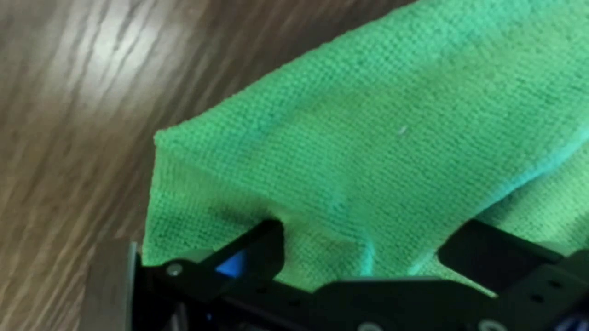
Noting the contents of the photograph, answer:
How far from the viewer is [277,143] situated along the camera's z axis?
123mm

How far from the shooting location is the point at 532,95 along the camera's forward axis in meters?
0.117

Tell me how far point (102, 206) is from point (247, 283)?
0.082 metres

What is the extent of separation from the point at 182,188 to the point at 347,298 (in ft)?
0.262

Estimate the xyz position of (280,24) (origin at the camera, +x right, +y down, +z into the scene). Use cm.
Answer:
(-0.5, -4.7, 11.2)

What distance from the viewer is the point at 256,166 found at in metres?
0.125

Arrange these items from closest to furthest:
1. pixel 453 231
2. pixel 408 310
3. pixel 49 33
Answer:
pixel 408 310 → pixel 49 33 → pixel 453 231

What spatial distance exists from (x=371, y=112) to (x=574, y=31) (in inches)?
2.84

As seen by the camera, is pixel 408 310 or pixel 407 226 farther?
pixel 407 226

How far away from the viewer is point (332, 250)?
13.6cm

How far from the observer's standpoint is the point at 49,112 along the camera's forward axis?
0.399 ft

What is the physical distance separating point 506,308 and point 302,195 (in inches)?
2.79

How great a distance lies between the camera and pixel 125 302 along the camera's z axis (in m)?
0.084

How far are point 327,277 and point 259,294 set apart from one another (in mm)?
58

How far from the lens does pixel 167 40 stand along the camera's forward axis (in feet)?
0.369

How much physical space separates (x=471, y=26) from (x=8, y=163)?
17.5cm

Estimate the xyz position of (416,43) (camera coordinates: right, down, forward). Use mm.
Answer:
(41, -42, 114)

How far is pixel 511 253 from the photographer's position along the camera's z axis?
0.098 meters

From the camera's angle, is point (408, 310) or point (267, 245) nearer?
point (408, 310)

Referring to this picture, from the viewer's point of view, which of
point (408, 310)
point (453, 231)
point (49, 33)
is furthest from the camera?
point (453, 231)

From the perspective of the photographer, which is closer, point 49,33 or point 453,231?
point 49,33

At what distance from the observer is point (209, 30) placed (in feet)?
0.366

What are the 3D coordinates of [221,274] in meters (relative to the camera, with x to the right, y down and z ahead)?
(-0.022, 0.031, 0.097)
